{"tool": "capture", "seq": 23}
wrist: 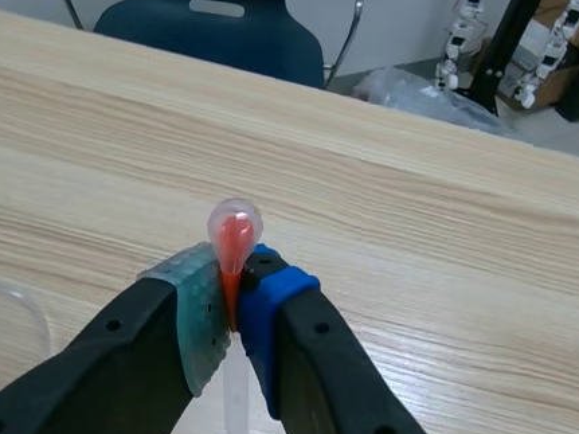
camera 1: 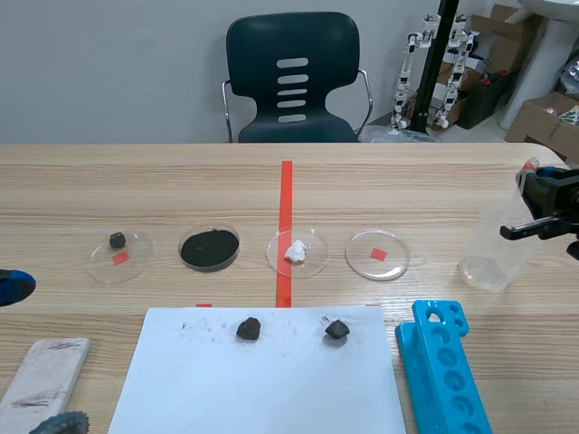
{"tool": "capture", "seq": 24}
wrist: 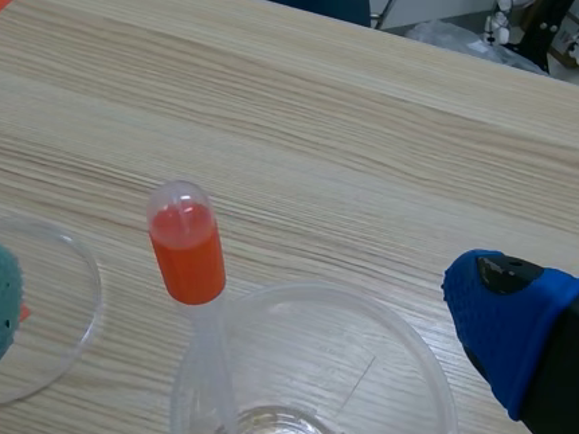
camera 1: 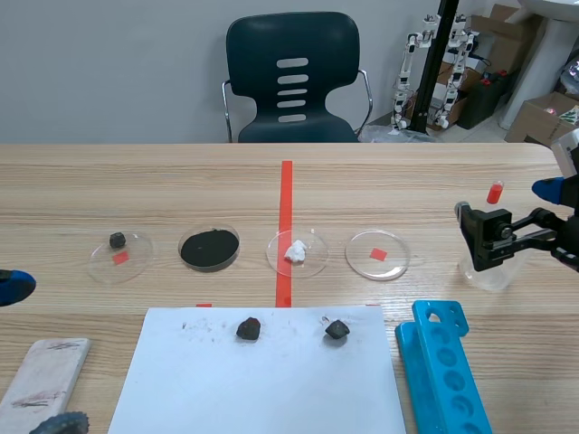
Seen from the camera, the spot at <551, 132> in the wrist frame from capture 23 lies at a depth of 174.1 cm.
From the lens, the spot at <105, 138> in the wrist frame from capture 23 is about 36.6 cm away.
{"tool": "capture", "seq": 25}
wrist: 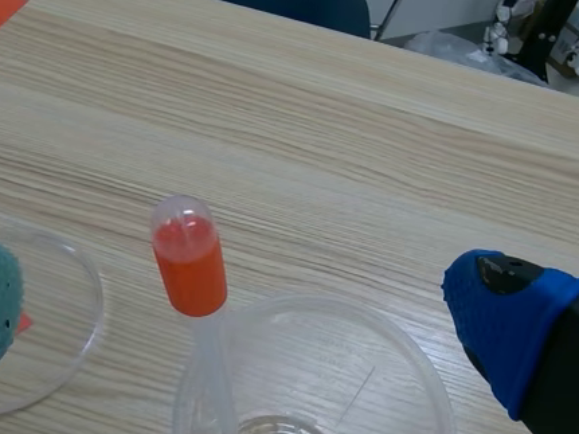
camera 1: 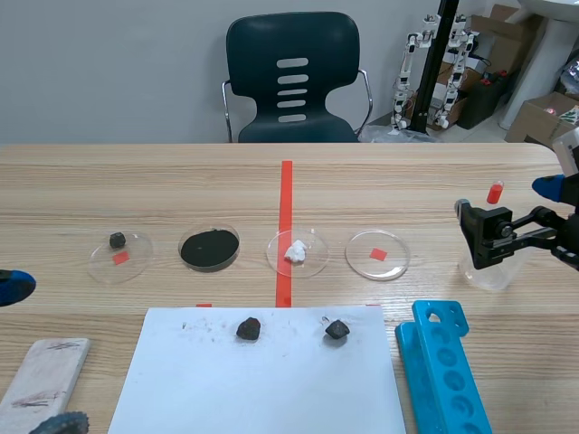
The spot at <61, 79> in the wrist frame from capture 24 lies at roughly 33.5 cm from the camera.
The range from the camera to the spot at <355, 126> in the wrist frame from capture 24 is 34.4 cm.
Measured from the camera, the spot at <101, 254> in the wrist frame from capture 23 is 30.1 cm away.
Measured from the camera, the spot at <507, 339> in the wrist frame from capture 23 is 30.7 cm away.
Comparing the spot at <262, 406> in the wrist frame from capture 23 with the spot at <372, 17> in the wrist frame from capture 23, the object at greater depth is the spot at <372, 17> in the wrist frame from capture 23.
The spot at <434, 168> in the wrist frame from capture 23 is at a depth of 40.1 cm.
